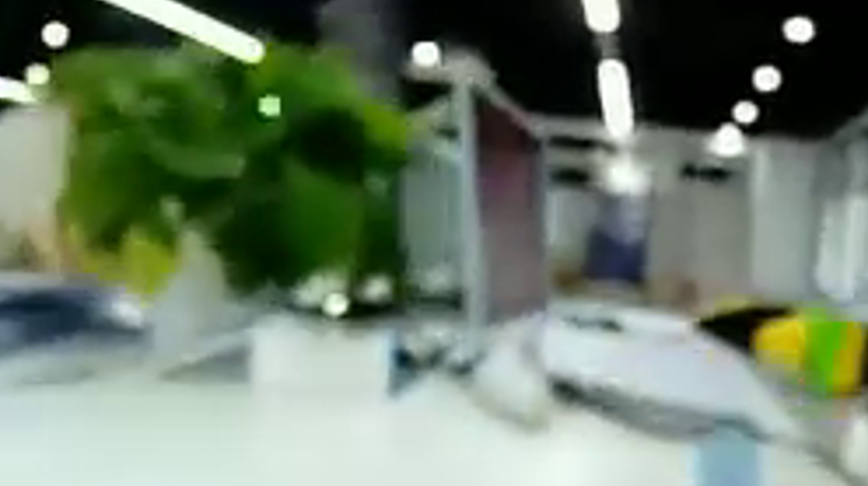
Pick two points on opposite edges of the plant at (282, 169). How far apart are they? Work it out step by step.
Physical span ≈ 26.3 cm
Opposite edges: (71, 169), (400, 169)
Span in pixels = 400 - 71 = 329 px
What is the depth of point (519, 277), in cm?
75.1
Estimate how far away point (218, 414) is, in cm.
45.0
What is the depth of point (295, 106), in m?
0.542
